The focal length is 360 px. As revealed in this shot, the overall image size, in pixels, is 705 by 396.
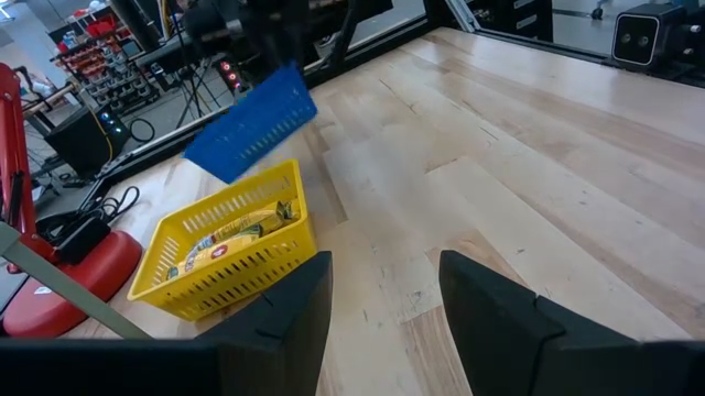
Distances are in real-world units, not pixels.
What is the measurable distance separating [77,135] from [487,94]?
428.7cm

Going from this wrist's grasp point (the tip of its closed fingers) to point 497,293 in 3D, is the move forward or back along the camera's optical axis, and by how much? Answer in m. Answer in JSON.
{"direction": "back", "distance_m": 0.033}

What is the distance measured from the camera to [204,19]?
0.363 m

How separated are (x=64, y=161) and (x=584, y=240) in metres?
4.626

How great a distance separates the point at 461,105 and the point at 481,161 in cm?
12.5

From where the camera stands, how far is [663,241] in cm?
21.2

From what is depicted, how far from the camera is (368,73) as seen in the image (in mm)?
645

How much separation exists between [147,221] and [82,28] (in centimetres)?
609.5

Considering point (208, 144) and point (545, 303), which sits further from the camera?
point (208, 144)

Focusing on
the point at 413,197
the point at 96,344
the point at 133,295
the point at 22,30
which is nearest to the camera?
the point at 96,344

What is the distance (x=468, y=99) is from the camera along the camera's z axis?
17.17 inches

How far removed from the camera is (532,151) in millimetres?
319

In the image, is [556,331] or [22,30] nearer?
[556,331]

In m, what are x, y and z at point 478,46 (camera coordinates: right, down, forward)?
(0.191, -0.241, 0.552)

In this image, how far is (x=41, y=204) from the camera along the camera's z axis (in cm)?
355.0

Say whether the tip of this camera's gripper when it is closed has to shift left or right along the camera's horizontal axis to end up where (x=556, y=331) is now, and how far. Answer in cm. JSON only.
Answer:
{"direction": "right", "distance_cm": 2.4}

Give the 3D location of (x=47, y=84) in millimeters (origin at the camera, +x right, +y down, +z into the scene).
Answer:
(-3998, -1527, 4581)

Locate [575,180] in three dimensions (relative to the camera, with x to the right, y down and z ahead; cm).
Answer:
(17.0, -1.6, 27.4)

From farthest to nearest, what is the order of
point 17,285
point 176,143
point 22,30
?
point 22,30, point 176,143, point 17,285

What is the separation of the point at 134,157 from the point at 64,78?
224.06 inches

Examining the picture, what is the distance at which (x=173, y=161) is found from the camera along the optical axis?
2.208ft

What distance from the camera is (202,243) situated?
32.4 centimetres

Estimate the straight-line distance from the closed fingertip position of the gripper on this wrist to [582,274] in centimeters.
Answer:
16.7

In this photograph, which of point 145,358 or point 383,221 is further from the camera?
point 383,221

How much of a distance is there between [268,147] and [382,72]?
12.94 inches

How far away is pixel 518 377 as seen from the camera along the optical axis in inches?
2.58

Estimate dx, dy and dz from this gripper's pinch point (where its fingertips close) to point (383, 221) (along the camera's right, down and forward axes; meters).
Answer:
(0.015, -0.001, 0.210)
